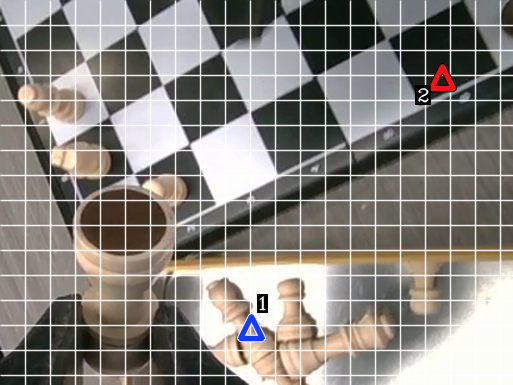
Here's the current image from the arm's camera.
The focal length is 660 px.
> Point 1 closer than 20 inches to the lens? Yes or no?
Yes
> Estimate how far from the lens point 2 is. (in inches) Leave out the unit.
11.5
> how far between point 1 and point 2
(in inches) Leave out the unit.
5.3
